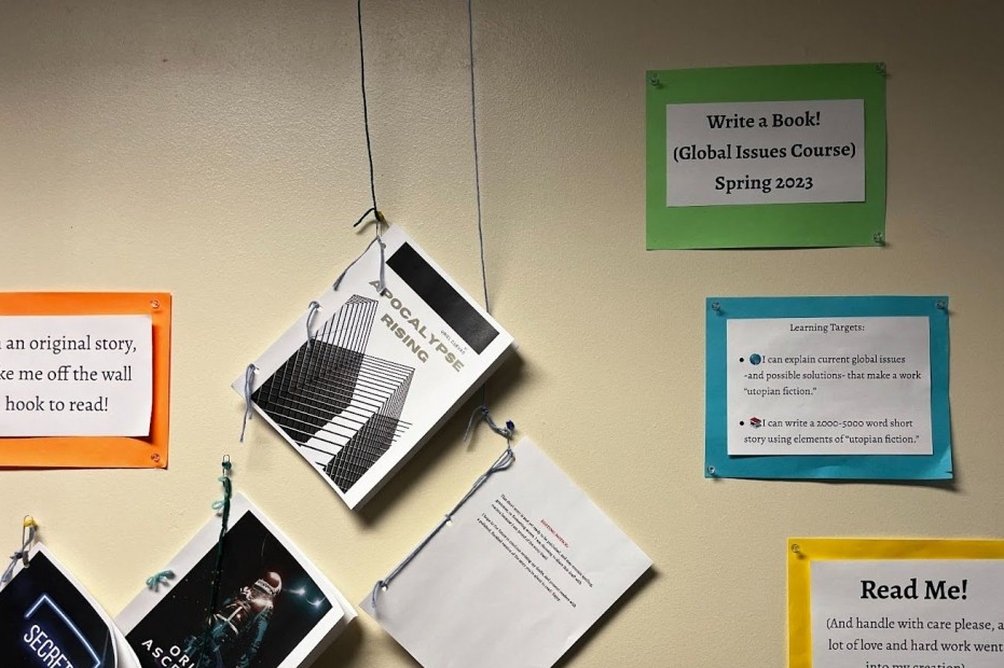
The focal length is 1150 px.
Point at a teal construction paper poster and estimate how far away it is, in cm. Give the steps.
Location: (828, 389)
Edges: (707, 387), (946, 389)
Span in pixels = sqrt((946 - 707)^2 + (389 - 387)^2) = 239 px
Physical span ≈ 28.2 cm
Depth = focal length * physical span / span in pixels = 1150 * 28.2 / 239 = 135.7 cm
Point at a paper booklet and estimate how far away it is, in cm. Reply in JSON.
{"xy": [508, 585], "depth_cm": 137.7}
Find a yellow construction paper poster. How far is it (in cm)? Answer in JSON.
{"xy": [912, 631], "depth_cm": 134.5}
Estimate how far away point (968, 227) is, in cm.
135.7
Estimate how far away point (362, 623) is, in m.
1.384
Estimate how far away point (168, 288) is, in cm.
141.3
